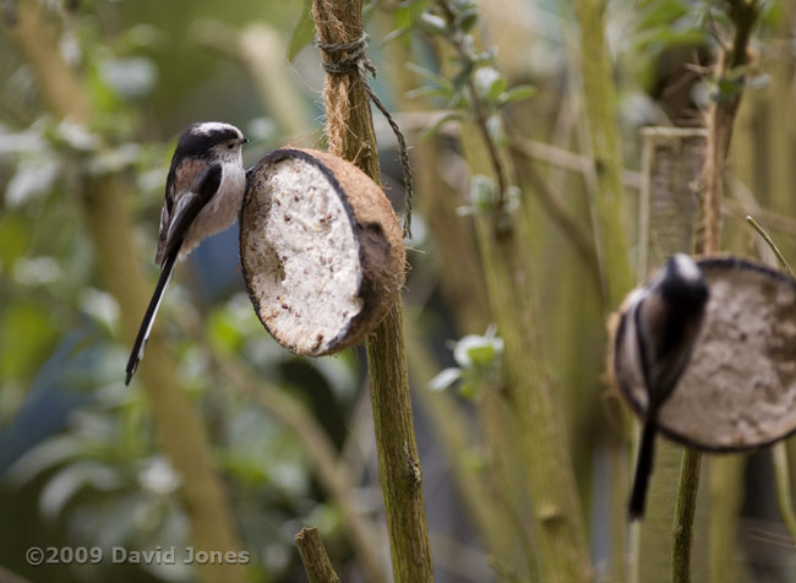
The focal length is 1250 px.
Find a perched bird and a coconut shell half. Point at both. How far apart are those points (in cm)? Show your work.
Perched bird: pixel (194, 205), depth: about 64.4 cm
Coconut shell half: pixel (319, 250), depth: about 60.1 cm
Gap across the image: about 7.2 cm
Depth gap = 64.4 - 60.1 = 4.3 cm
Straight-line distance = sqrt(gap across the image^2 + depth gap^2) = sqrt(7.2^2 + 4.3^2) = 8.4 cm
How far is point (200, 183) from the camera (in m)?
0.639
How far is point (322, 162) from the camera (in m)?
0.583
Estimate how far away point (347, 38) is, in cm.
60.7
